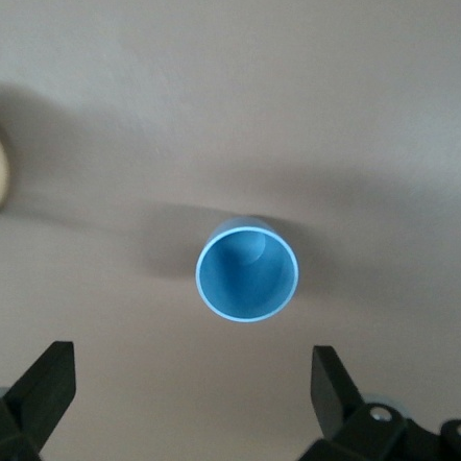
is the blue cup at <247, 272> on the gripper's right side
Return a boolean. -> True
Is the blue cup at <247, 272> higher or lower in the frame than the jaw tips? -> In the frame, the blue cup at <247, 272> appears higher than the jaw tips.
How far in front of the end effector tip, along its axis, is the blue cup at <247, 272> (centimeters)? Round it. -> 24 centimeters ahead.
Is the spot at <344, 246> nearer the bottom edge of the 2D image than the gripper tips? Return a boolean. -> False.
